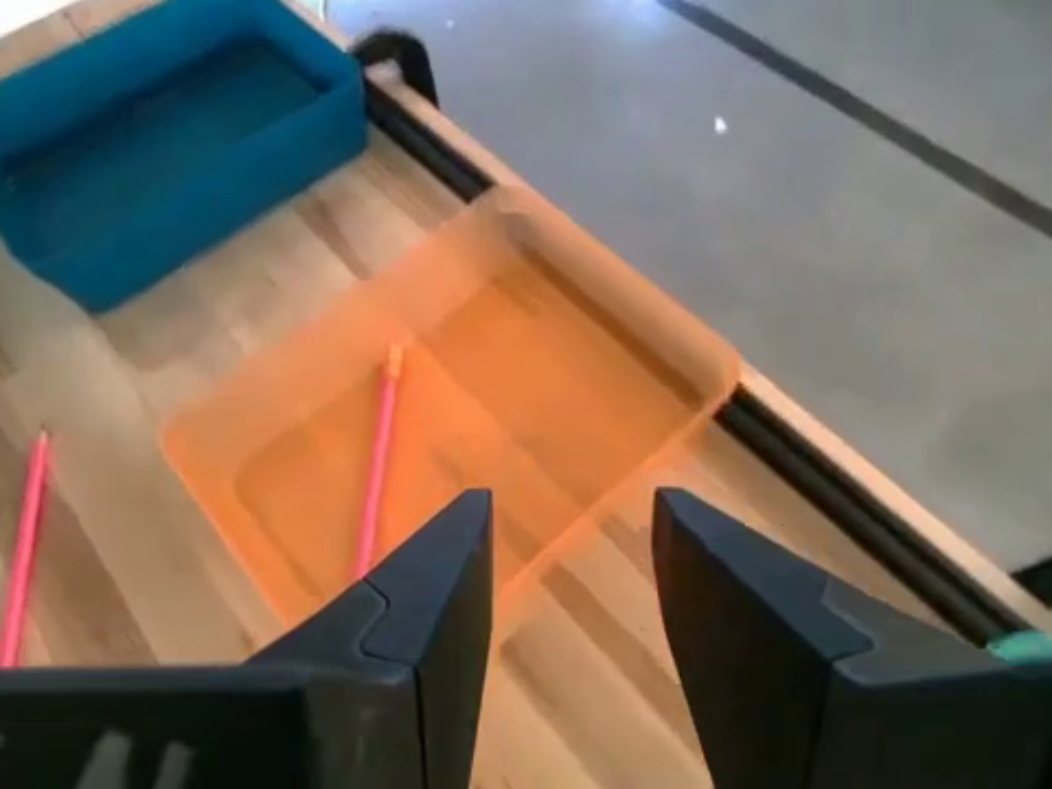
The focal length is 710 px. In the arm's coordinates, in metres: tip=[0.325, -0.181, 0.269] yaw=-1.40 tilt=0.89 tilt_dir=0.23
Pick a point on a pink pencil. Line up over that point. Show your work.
Pink pencil: pixel (14, 605)
Where the gripper would land: (576, 719)
Gap right in the image ≈ -0.306 m
Gap up in the image ≈ 0.056 m
Image right, in the arm's axes = (cos(yaw), sin(yaw)) = (cos(-1.40), sin(-1.40)) = (0.170, -0.985)
Image up, in the arm's axes = (-sin(yaw), cos(yaw)) = (0.985, 0.170)
Move = gap right × image right + gap up × image up = -0.306 × (0.170, -0.985) + 0.056 × (0.985, 0.170) = (0.003, 0.311) m
Goal = tip + move = (0.325, -0.181) + (0.003, 0.311) = (0.328, 0.130) m
Distance to move = √(0.003² + 0.311²) = 0.311 m
Lined up before the move (within 0.02 m)? 0.311 ≥ 0.02, so no
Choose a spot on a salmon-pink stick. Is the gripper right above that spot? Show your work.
Salmon-pink stick: pixel (395, 351)
Where the gripper would land: (576, 719)
Gap right in the image ≈ -0.106 m
Gap up in the image ≈ 0.213 m
Image right, in the arm's axes = (cos(yaw), sin(yaw)) = (cos(-1.40), sin(-1.40)) = (0.170, -0.985)
Image up, in the arm's axes = (-sin(yaw), cos(yaw)) = (0.985, 0.170)
Move = gap right × image right + gap up × image up = -0.106 × (0.170, -0.985) + 0.213 × (0.985, 0.170) = (0.192, 0.141) m
Goal = tip + move = (0.325, -0.181) + (0.192, 0.141) = (0.517, -0.040) m
Distance to move = √(0.192² + 0.141²) = 0.238 m
Lined up (within 0.02 m)? 0.238 ≥ 0.02, so no
